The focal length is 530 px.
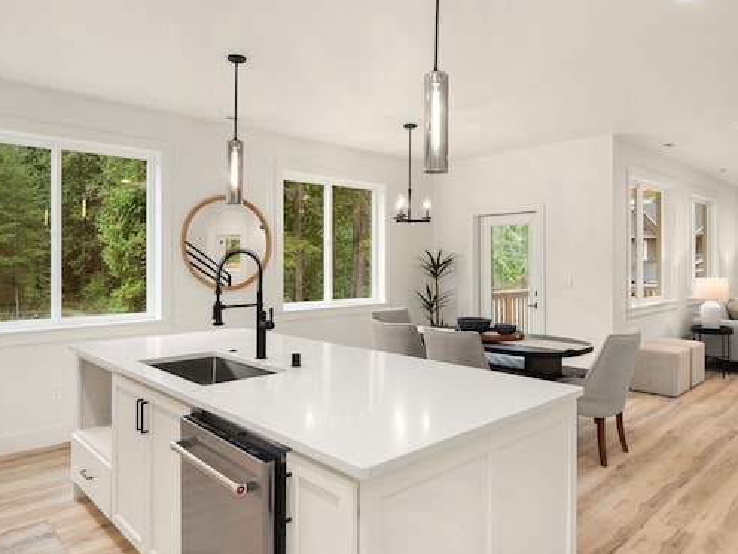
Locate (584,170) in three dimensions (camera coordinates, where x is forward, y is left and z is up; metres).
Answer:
(5.40, -2.20, 1.09)

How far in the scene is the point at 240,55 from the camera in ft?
10.7

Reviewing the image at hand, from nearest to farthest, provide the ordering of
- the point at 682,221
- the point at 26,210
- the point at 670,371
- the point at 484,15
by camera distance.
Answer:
the point at 484,15, the point at 26,210, the point at 670,371, the point at 682,221

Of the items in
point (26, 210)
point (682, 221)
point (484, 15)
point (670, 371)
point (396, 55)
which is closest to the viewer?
point (484, 15)

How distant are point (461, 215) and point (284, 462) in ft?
17.8

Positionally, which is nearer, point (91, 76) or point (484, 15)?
point (484, 15)

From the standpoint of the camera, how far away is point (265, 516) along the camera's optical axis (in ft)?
4.73

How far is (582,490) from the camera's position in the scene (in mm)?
3032

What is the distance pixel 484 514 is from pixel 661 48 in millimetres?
2948

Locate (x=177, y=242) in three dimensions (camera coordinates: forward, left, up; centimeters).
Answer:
(454, 161, 29)

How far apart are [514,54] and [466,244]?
342 centimetres

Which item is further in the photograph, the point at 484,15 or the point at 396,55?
the point at 396,55

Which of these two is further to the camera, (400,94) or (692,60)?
(400,94)

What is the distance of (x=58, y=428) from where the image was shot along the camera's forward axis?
3.99 meters

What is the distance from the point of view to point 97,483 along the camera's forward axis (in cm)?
265

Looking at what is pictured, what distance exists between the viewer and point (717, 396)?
516cm

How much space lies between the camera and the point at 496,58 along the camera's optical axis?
3.29 m

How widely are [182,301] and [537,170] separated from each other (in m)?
3.88

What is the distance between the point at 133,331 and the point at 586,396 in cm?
343

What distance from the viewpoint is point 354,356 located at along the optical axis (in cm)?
260

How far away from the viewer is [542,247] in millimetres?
5772

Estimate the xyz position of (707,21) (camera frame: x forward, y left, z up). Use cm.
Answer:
(278, -179, 135)

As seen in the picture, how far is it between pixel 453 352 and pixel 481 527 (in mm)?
1956
